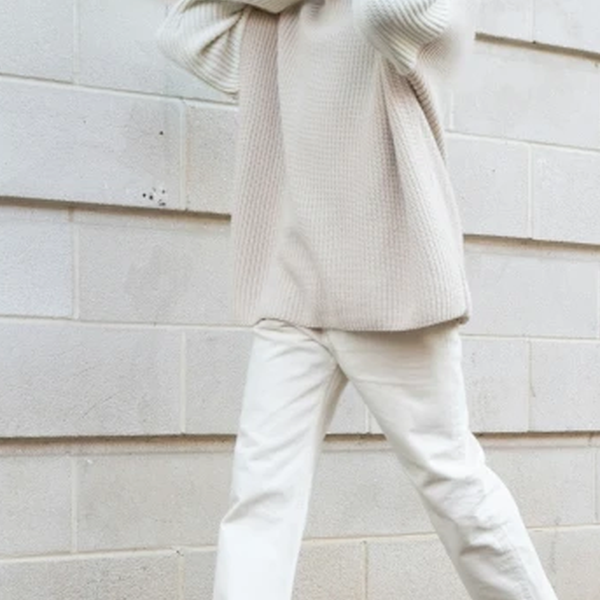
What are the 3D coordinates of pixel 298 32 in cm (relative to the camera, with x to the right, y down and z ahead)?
(0, -65, 399)

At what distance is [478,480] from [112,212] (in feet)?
3.94

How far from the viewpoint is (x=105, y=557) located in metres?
4.29

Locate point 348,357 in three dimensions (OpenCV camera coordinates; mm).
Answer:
(117, 138, 3913)

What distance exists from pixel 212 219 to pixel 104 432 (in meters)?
0.67

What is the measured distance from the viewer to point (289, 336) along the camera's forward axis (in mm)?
3920

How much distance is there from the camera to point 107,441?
4.32m

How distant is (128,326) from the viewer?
4356mm

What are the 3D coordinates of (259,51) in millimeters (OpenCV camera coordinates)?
(-100, -616, 4063)

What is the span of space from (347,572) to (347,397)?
0.51 m

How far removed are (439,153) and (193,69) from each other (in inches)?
27.8

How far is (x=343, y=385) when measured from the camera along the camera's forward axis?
4.06 metres

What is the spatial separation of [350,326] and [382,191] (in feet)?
1.06

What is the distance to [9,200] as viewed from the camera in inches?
164

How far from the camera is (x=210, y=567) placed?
14.7 ft

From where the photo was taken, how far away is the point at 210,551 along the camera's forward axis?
4471mm

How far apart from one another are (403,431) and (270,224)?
0.60 metres

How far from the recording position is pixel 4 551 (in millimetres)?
4128
